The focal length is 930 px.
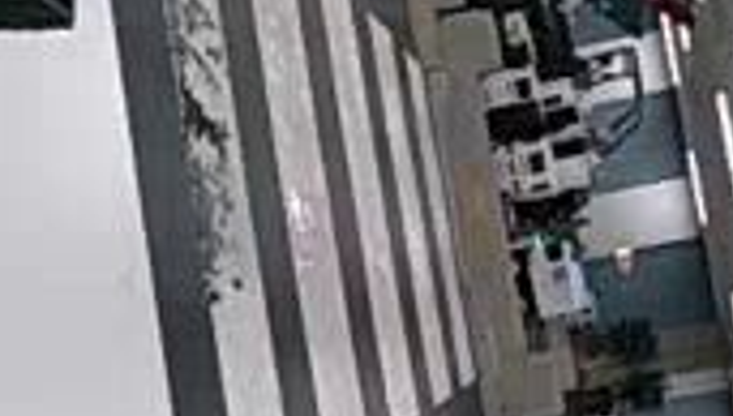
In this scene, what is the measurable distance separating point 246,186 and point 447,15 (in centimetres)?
426.5

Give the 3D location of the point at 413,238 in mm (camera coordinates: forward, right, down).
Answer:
(5286, 273, 176)

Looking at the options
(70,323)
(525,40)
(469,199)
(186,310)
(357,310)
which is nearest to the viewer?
(70,323)

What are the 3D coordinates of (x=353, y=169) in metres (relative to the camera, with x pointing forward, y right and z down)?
(4.307, -0.053, -0.172)

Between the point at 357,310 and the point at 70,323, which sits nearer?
the point at 70,323

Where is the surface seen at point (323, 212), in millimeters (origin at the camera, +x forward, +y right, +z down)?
(3738, -166, 21)

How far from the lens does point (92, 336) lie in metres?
0.604

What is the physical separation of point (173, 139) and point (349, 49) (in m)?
2.259

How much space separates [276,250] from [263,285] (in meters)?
0.206

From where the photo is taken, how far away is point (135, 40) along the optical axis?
97.01 inches

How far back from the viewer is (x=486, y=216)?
24.444ft

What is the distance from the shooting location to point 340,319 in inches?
144.63

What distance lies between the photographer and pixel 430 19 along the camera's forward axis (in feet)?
22.233

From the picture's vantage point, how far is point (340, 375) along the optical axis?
353.5 centimetres

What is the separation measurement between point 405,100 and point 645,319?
34.136 feet

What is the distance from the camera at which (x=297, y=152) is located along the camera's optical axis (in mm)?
3570

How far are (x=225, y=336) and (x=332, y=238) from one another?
48.53 inches

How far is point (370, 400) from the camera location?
3854 mm

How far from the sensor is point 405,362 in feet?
15.002

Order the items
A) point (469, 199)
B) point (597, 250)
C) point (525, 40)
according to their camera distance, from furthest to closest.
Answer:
point (597, 250)
point (525, 40)
point (469, 199)

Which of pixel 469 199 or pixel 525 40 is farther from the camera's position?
pixel 525 40

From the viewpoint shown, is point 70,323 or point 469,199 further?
point 469,199

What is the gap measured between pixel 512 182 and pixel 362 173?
5209 millimetres
